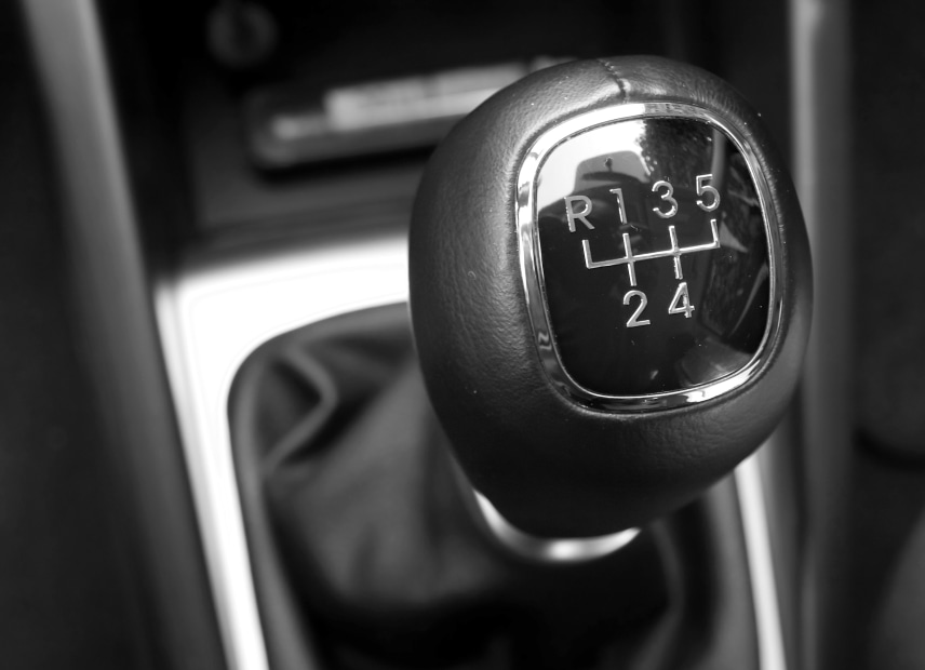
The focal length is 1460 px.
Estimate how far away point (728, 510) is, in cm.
31.1
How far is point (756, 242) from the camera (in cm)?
23.6
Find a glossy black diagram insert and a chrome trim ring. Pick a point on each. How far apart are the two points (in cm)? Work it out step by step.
Glossy black diagram insert: pixel (653, 256), depth ≈ 22.8 cm
Chrome trim ring: pixel (536, 256), depth ≈ 22.9 cm
Difference across the image ≈ 1.8 cm
Depth difference = 22.9 - 22.8 = 0.1 cm
Total distance = sqrt(difference across the image^2 + depth difference^2) = sqrt(1.8^2 + 0.1^2) = 1.8 cm
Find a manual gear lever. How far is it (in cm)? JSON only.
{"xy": [607, 291], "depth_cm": 22.8}
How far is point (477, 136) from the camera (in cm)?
24.1
